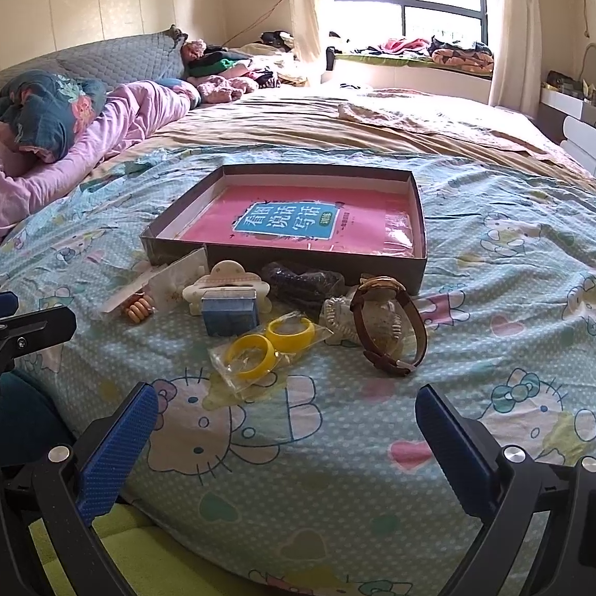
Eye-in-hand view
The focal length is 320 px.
nearer of the small blue box at (228, 316) and the pink booklet = small blue box
more remote of the Hello Kitty bedsheet at (363, 527) and the shallow dark box at (162, 247) = shallow dark box
range the pink booklet at (309, 219) to the wristwatch at (374, 354) (metres) = 0.223
camera-to-wristwatch at (374, 354) distance (metres) = 0.215
the small blue box at (228, 316) real width (metres) = 0.045
